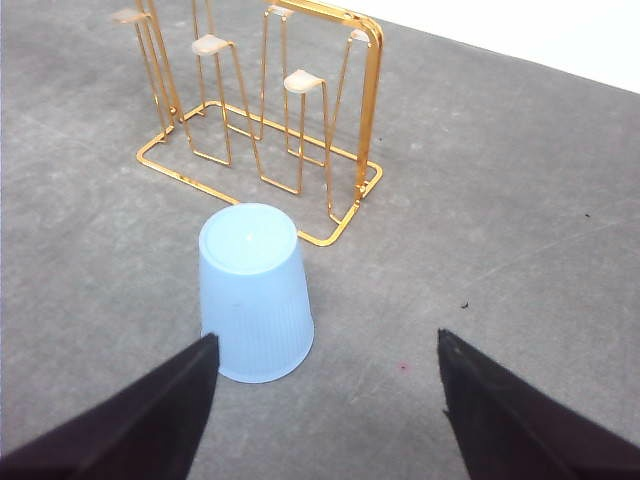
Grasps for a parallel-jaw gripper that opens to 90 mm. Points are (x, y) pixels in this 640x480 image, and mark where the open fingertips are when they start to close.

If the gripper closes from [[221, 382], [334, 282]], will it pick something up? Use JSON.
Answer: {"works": false, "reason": "misses"}

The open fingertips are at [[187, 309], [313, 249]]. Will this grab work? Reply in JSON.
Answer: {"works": true}

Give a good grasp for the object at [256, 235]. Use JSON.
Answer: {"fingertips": [[181, 288], [318, 271]]}

